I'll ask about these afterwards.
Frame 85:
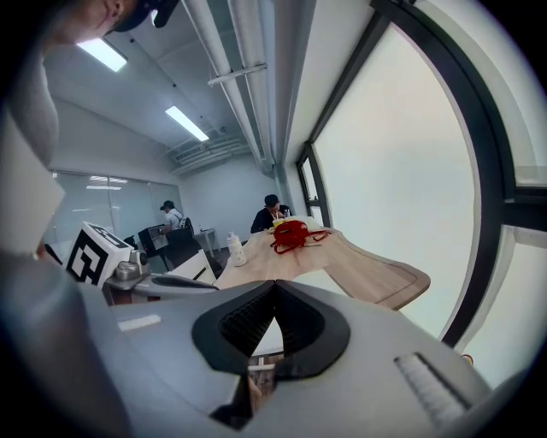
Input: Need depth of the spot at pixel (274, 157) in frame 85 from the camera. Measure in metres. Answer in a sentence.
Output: That's 2.95 m.
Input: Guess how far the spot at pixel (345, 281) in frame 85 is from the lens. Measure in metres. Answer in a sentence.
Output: The depth is 0.34 m.
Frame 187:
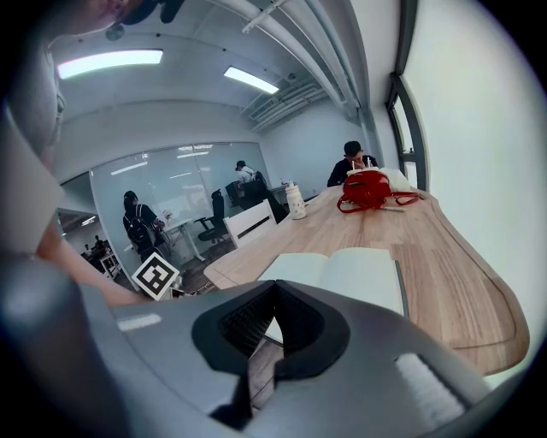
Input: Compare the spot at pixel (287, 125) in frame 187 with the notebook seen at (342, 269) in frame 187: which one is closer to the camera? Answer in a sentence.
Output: The notebook seen at (342, 269) in frame 187 is closest.
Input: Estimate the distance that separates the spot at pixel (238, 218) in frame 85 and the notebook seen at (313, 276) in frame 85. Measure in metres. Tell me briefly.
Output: Just about 3.59 m.
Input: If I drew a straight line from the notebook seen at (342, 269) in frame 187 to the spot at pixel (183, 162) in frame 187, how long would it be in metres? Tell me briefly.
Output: ~3.23 m
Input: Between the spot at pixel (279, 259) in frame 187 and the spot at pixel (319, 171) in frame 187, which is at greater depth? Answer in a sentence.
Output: The spot at pixel (319, 171) in frame 187 is more distant.
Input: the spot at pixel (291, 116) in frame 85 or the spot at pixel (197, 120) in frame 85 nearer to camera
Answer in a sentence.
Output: The spot at pixel (291, 116) in frame 85 is closer to the camera.
